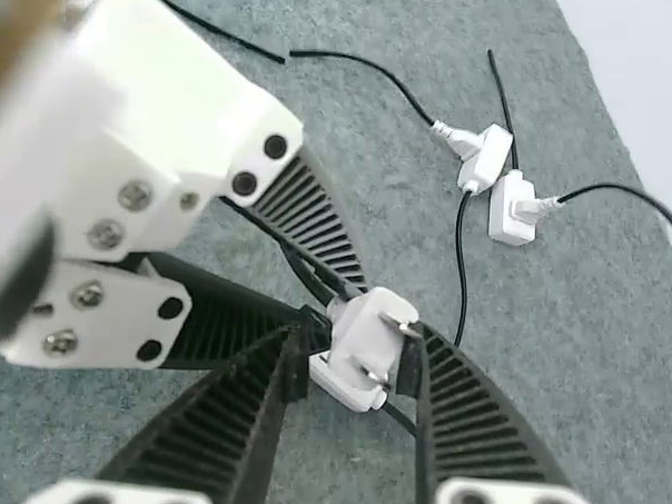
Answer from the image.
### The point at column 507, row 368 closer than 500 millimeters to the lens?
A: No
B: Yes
B

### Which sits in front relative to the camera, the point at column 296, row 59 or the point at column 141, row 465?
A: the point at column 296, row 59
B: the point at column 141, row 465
B

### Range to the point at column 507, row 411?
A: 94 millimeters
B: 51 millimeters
A

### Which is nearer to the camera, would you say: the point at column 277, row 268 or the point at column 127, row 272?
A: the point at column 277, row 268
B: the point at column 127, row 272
B

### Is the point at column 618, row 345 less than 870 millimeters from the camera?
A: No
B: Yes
B

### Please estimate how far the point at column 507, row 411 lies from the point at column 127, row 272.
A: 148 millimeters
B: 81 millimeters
B

